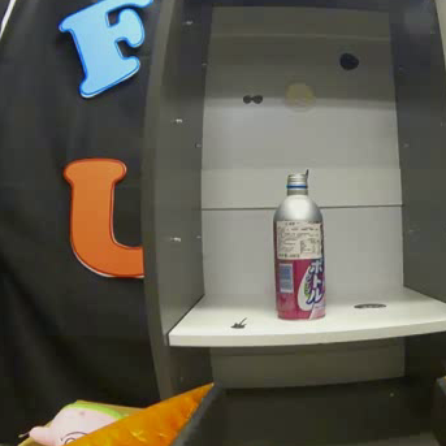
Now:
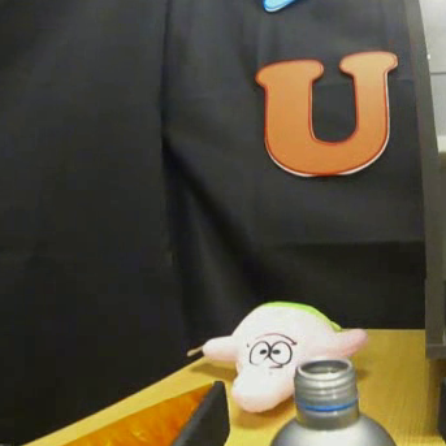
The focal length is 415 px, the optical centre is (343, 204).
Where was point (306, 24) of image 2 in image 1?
[115, 116]
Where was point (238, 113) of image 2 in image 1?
[47, 207]
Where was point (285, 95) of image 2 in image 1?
[89, 194]
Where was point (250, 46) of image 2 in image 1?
[62, 135]
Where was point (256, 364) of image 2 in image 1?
out of view
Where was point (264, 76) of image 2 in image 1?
[71, 171]
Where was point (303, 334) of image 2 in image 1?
hidden
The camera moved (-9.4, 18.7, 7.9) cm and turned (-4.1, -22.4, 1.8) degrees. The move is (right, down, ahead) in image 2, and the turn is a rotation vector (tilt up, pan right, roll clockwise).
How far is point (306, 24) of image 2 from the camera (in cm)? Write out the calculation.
In image 1: (115, 116)
Lens distortion: too large to triangulate
Depth ≈ 86.3 cm
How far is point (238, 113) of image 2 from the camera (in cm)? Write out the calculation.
In image 1: (47, 207)
Lens distortion: too large to triangulate
Depth ≈ 86.1 cm
